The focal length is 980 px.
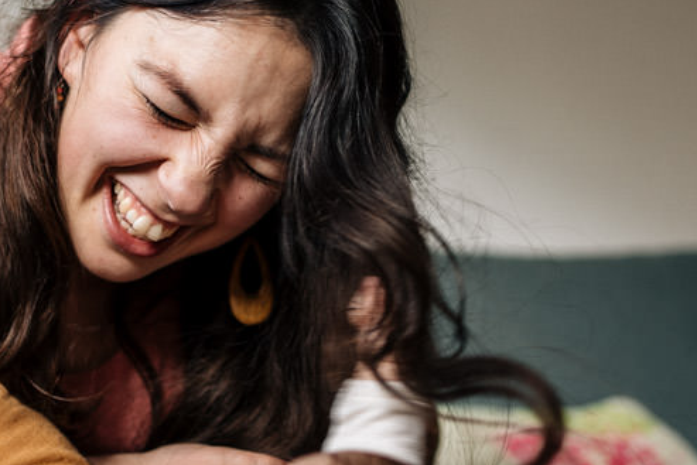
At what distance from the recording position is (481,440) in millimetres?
1443

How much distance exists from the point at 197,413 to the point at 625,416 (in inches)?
39.3

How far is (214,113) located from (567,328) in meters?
1.28

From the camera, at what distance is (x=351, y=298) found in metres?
0.84

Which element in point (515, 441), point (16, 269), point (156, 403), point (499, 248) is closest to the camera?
point (16, 269)

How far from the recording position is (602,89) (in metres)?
2.48

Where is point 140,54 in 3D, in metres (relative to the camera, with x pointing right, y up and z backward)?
(-0.17, 0.14, -0.78)

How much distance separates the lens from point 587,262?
2.04 metres

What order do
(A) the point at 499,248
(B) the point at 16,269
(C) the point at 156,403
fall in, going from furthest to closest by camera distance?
(A) the point at 499,248 → (C) the point at 156,403 → (B) the point at 16,269

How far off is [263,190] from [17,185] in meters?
0.21

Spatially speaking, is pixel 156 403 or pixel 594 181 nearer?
pixel 156 403

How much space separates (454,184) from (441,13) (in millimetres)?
390

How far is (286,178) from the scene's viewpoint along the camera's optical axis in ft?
2.72

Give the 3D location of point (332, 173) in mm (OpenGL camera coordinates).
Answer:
(-14, 49, -831)

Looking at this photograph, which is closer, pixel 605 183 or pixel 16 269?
pixel 16 269

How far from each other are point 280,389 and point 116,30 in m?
0.35

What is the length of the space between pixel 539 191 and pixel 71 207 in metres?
1.67

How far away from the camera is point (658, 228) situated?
8.27 feet

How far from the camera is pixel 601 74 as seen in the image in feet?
8.14

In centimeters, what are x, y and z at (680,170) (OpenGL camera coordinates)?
(82, 15, -257)

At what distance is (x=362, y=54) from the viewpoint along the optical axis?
33.2 inches

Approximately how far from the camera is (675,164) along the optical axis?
2558 millimetres

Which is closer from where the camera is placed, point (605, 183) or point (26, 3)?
point (26, 3)
